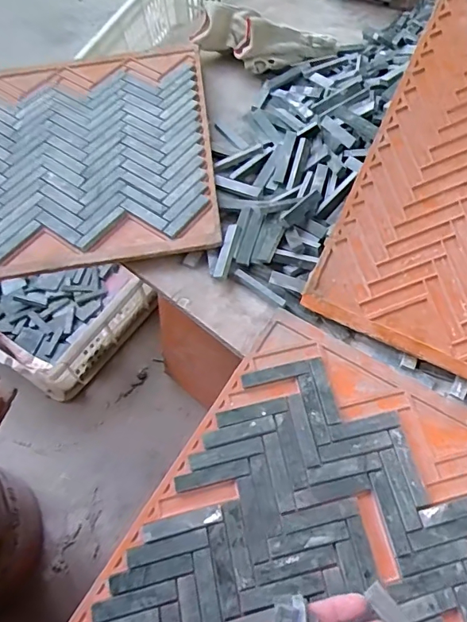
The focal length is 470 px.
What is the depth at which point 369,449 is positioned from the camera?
1.338 feet

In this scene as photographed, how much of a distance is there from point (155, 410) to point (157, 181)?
1.729 feet

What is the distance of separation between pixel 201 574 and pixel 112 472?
55.1cm

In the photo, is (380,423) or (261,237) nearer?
(380,423)

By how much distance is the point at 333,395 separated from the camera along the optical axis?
433 mm

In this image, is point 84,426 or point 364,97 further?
point 84,426

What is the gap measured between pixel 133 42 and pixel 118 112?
56.0 centimetres

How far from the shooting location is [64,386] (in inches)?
35.08

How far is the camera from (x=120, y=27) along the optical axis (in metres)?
0.972

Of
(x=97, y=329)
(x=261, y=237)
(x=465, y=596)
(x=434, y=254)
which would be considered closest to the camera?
(x=465, y=596)

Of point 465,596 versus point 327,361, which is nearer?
point 465,596

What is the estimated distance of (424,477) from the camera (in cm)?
39.4

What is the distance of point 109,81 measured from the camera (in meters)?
0.611

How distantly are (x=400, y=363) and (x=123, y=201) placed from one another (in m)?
0.341

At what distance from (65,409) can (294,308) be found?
597 millimetres

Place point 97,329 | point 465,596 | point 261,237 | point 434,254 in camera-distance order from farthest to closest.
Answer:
point 97,329, point 261,237, point 434,254, point 465,596

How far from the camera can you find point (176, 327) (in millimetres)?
780

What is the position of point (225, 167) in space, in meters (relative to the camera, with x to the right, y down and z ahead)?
(-0.009, -0.171, 0.552)

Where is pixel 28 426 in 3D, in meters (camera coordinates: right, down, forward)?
(-0.357, 0.201, 0.869)

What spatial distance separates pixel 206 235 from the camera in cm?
50.2

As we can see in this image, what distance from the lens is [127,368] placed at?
3.137ft

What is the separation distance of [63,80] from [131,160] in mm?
164

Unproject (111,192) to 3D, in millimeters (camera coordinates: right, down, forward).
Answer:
(-134, -132, 531)
